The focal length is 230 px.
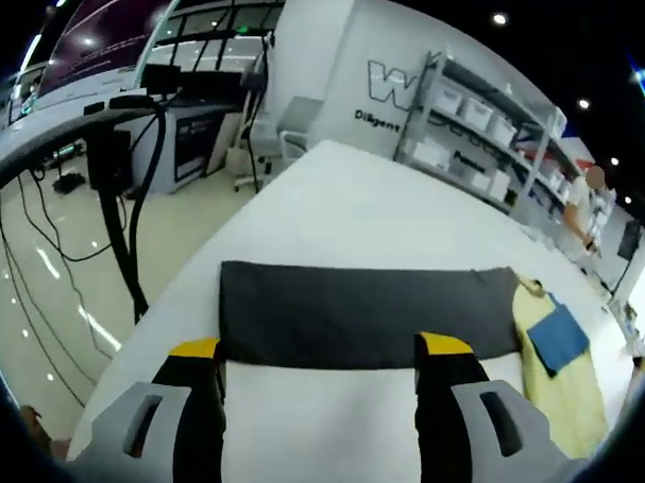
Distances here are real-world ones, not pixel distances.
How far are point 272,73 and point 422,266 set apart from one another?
2.35m

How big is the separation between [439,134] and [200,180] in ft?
8.76

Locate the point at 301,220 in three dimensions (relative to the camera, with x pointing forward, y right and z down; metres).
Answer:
(0.277, -0.026, -0.026)

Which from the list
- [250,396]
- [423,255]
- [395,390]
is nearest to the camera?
[250,396]

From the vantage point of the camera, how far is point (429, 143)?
6.305ft

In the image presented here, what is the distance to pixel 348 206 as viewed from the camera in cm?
35.2

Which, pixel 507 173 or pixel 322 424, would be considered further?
pixel 507 173

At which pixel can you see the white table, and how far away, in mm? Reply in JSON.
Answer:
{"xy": [382, 210], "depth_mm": 378}

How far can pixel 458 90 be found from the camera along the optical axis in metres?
1.81

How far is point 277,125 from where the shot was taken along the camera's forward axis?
196.7cm

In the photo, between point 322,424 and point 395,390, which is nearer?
point 322,424

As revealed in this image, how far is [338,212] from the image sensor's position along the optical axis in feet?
1.06

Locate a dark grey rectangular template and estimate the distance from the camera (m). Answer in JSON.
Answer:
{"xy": [360, 313], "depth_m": 0.177}

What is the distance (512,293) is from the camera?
0.26 m

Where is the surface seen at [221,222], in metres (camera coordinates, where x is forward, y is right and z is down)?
(1.527, -0.734, -0.136)

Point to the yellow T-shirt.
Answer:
(560,398)

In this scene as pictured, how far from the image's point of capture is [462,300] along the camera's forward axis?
22.3cm

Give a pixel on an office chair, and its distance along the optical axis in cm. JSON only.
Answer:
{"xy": [286, 136], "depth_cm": 181.7}

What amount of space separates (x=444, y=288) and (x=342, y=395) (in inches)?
7.17

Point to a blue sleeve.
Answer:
[560,338]

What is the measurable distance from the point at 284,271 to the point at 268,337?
0.07 meters

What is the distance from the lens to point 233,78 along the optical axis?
220.3 cm
